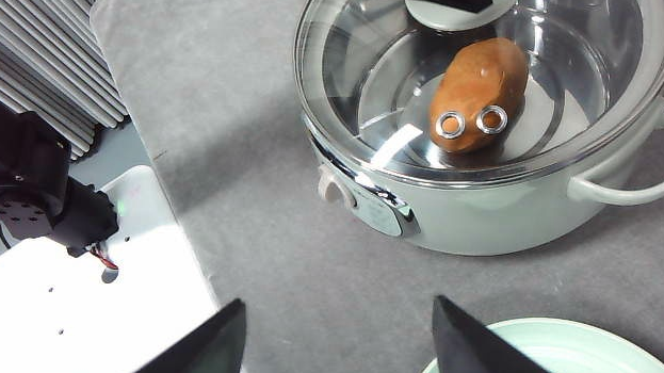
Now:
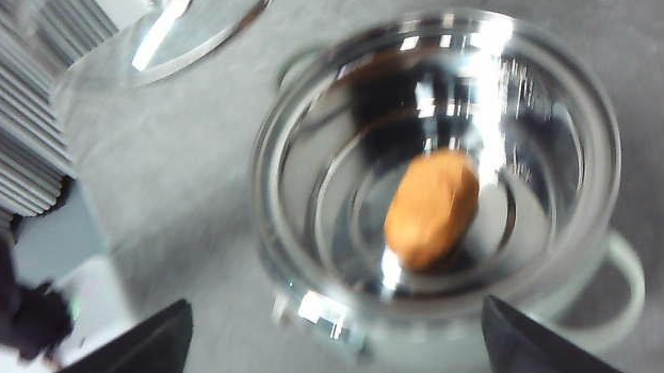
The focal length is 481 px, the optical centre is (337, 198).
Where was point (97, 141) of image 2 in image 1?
[137, 58]
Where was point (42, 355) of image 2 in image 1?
[89, 251]
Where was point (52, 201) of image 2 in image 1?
[86, 148]
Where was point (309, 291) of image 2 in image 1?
[358, 156]
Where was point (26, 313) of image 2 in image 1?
[76, 206]
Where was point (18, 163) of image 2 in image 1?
[51, 110]
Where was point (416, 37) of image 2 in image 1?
out of view
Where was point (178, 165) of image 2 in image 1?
[217, 78]
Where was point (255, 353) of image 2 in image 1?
[295, 246]
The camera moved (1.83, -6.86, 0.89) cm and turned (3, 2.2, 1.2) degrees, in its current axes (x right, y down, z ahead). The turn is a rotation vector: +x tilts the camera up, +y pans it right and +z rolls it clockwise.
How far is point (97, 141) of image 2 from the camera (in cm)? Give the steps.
Match in image 1: (137, 58)
Lens distortion: small
Without the rotation = (137, 58) rotated by (-3, -2.2, -1.2) degrees = (115, 87)
Disparity in y = 87 - 141 = -54 px
Pixels from centre = 87 - 198 = -111 px
Depth = (focal length · move down - pixels from centre · move ahead) / disparity = (481 · (-6.86) - (-111) · 0.89) / (-54) = (-3299.66 - (-98.79)) / (-54) = -3200.87 / (-54) = 59.3 cm
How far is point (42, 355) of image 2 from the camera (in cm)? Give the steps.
Match in image 1: (89, 251)
Lens distortion: small
Without the rotation = (89, 251) rotated by (-3, -2.2, -1.2) degrees = (65, 284)
Disparity in y = 284 - 355 = -71 px
Pixels from centre = 284 - 198 = 86 px
Depth = (focal length · move down - pixels from centre · move ahead) / disparity = (481 · (-6.86) - 86 · 0.89) / (-71) = (-3299.66 - 76.54) / (-71) = -3376.2 / (-71) = 47.6 cm
